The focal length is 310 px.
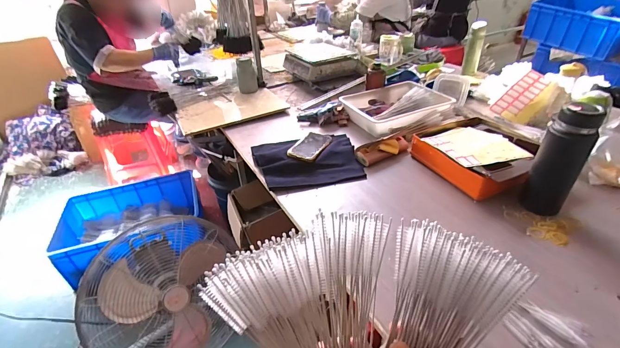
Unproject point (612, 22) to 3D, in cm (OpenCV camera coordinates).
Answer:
(173.8, -87.2, 180.2)

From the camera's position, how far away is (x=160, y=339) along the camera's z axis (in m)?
1.05

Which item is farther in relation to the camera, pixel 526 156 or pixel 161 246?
pixel 161 246

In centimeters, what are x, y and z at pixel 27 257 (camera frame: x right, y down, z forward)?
(-146.6, 43.3, 162.4)

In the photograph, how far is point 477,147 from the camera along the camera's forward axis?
79.3 cm

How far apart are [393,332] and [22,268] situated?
2029mm

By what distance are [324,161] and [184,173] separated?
107.0 cm

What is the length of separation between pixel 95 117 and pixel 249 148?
3.620 ft

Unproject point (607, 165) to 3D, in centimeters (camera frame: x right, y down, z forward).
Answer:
(71.7, -2.1, 75.5)

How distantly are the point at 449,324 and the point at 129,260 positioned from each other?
96.3cm

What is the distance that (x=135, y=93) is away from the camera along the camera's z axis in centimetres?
150.9

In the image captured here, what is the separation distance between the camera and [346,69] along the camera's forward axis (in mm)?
1317

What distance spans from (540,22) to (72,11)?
2.63 metres

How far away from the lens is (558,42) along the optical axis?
81.07 inches

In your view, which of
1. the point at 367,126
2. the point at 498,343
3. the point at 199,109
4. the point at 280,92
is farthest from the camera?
the point at 280,92

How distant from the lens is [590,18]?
6.036 ft

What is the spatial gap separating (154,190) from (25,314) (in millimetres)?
679

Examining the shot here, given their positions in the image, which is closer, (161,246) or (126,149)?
(161,246)

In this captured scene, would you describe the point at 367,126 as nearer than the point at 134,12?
Yes

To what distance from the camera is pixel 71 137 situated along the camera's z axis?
1.94m

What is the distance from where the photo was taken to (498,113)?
994 millimetres

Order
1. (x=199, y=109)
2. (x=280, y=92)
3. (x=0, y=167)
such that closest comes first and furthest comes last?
(x=199, y=109) → (x=280, y=92) → (x=0, y=167)

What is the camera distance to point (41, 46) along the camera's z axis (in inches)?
71.92
